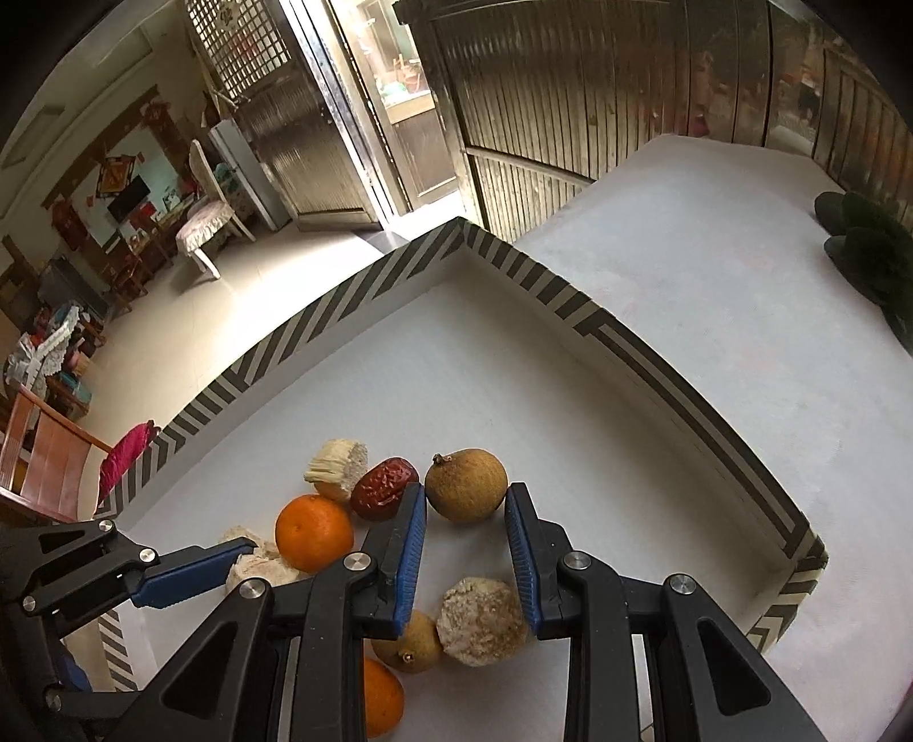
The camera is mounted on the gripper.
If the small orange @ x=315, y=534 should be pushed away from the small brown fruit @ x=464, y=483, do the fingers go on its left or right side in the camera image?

Right.

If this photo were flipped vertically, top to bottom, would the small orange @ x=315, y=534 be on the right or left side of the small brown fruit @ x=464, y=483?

Left.

